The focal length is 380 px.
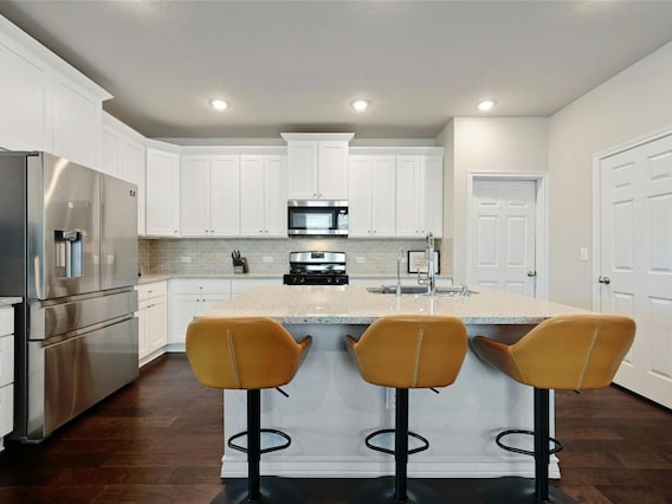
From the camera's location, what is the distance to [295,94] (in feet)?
11.8

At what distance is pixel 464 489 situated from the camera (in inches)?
72.3

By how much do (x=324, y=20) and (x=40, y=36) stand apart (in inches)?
78.2

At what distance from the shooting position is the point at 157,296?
4.03 meters

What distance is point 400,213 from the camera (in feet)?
15.2

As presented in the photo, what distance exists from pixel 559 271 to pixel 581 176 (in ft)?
3.24

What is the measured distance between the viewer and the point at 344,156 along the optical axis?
4542 millimetres

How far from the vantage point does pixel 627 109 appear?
3.17 m

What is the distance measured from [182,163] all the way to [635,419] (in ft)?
16.0

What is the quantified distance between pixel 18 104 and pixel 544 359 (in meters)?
3.23

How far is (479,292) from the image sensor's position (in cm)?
249

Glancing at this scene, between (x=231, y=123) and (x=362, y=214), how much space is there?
6.10ft

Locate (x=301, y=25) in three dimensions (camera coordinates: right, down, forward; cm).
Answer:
(-23, -150, 253)

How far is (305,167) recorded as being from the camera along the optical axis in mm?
4529

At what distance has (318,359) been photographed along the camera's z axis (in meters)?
1.93

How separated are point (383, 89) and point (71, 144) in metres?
2.61

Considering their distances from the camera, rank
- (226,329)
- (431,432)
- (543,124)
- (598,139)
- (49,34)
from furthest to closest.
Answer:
(543,124)
(598,139)
(49,34)
(431,432)
(226,329)

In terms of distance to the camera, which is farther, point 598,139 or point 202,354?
point 598,139

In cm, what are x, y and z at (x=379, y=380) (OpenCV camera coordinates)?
(16, 49, 148)

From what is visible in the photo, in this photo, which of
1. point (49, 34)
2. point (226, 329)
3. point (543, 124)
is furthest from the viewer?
point (543, 124)

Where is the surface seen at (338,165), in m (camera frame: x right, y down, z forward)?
(0.03, -1.03, 4.54)

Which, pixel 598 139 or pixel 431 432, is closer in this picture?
pixel 431 432

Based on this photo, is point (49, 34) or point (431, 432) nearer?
point (431, 432)
